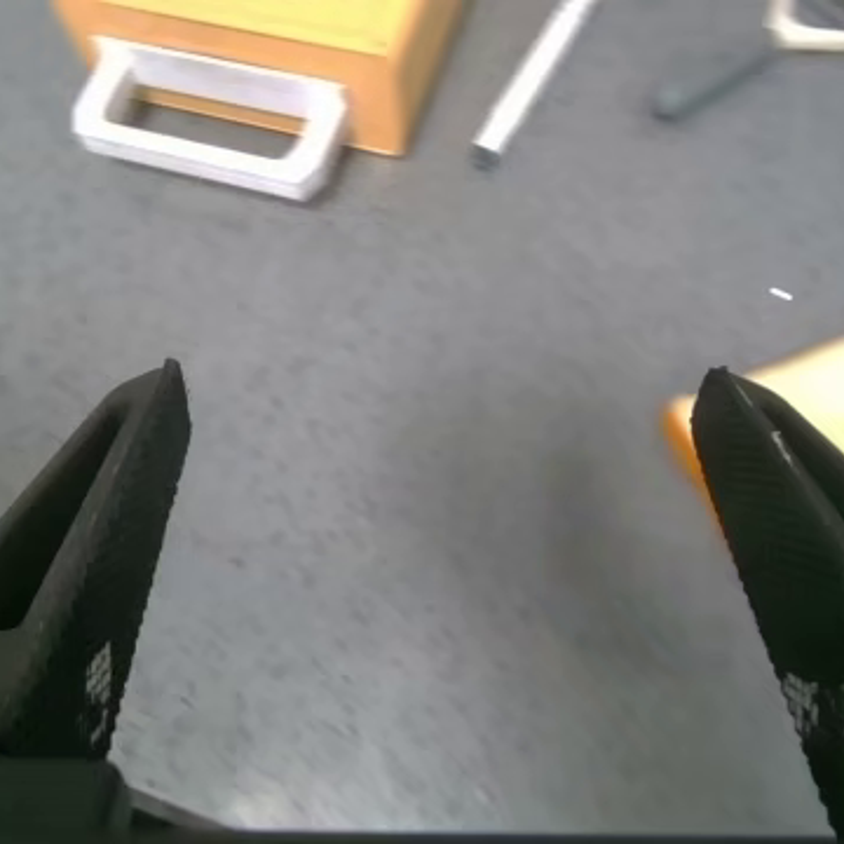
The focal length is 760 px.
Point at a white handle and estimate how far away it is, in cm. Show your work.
Location: (134, 66)
Edges: (196, 177), (222, 62)
Apparent size = √((222 − 196)² + (177 − 62)²) = 118 px
Physical size ≈ 6.4 cm
Distance from the camera = focal length × physical size / apparent size = 760 × 6.4 / 118 = 41.2 cm
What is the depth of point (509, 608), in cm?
34.9
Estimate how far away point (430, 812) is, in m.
0.324
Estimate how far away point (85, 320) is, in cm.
42.2
